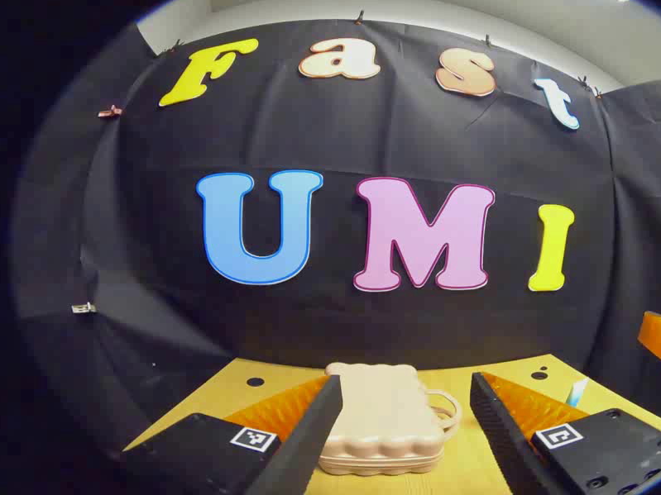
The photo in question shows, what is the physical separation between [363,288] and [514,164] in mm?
588

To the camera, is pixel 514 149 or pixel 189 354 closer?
pixel 514 149

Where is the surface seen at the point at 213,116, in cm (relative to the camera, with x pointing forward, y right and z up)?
(67.3, -39.4, 44.8)

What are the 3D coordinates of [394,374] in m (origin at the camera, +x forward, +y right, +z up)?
(0.484, 0.118, -0.303)

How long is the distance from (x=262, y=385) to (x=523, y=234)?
900 mm

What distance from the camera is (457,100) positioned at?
600 millimetres

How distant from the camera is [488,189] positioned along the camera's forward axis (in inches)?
23.32

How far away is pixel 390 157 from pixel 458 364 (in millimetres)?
721

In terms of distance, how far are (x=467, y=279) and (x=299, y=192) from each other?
0.499 m

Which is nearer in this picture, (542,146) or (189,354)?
(542,146)

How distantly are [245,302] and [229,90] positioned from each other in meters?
0.738

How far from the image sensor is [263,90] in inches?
25.58

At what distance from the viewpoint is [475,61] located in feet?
1.947

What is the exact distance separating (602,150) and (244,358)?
1.583 m

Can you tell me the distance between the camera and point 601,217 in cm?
54.7

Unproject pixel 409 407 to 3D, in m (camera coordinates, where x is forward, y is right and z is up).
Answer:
(0.359, 0.113, -0.310)

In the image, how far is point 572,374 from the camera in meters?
0.462

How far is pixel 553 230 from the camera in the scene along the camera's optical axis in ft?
1.909

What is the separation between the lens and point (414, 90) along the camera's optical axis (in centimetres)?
61.0

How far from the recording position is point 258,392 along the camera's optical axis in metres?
0.624
